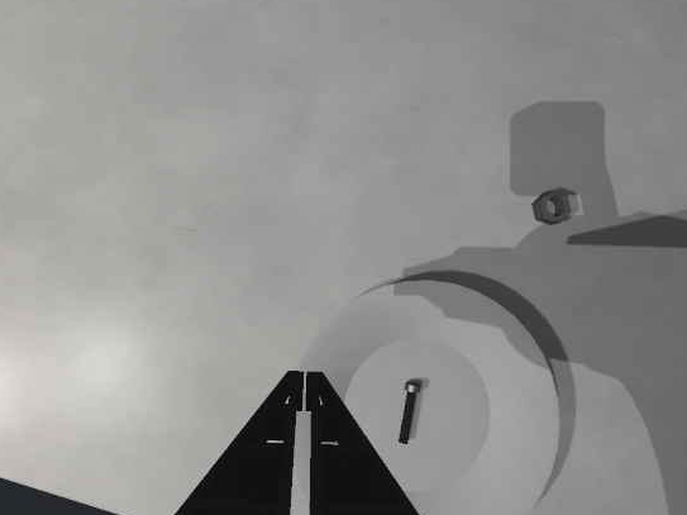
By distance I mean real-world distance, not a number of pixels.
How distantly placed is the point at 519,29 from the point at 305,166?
0.175m

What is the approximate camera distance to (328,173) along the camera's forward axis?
28.6 cm

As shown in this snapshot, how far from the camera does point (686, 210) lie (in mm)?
321

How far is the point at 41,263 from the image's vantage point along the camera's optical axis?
10.14 inches

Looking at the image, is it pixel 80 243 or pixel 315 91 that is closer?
pixel 80 243

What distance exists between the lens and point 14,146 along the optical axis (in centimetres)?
25.9

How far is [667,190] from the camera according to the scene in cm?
32.0

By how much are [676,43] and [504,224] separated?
0.182 metres

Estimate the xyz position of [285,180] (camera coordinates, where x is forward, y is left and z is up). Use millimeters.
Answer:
(282, 37, 49)

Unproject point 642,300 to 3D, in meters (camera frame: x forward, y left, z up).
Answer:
(0.312, -0.199, -0.029)

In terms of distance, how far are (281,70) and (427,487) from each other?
27.8 cm

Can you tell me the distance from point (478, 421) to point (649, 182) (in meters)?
0.200

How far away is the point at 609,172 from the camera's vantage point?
31.4 centimetres

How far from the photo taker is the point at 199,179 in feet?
0.899

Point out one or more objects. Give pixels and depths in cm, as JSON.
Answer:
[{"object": "bolt", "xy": [408, 410], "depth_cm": 27.4}, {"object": "plate", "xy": [459, 405], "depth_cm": 28.6}, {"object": "nut", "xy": [558, 203], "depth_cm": 30.2}]

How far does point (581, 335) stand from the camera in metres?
0.305
